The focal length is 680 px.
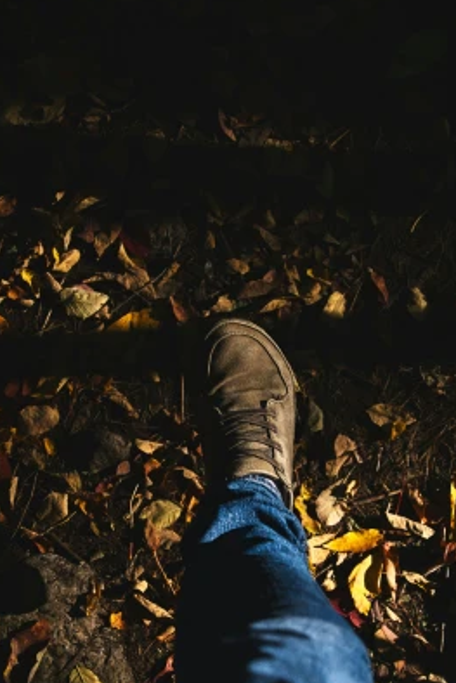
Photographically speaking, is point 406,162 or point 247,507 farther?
point 406,162

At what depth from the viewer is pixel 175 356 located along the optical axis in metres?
2.23

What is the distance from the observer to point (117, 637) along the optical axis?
195 centimetres

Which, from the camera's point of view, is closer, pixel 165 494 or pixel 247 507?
pixel 247 507

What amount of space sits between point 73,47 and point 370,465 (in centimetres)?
172

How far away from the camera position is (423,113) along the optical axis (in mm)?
2488

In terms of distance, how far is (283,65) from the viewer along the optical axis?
252 cm

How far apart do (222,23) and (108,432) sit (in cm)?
147

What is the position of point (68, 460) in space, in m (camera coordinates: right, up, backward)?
(-0.49, -0.38, -2.09)

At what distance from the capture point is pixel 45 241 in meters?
2.32

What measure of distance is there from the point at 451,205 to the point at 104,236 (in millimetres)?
1168

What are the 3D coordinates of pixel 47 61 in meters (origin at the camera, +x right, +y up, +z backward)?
(-0.60, 0.91, -2.48)

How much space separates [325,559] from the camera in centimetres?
199

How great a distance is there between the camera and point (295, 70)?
2519 mm

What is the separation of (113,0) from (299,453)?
168 centimetres

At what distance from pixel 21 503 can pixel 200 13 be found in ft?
5.80

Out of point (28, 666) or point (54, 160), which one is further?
point (54, 160)

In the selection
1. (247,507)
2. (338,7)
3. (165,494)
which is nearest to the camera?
(247,507)

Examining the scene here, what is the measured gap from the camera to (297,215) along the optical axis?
7.79 feet

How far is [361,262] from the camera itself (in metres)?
2.34

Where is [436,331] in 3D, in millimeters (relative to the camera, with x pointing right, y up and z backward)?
(690, 21, -2269)

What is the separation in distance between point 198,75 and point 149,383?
1.08 m

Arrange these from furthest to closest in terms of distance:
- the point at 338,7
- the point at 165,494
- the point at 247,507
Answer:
1. the point at 338,7
2. the point at 165,494
3. the point at 247,507
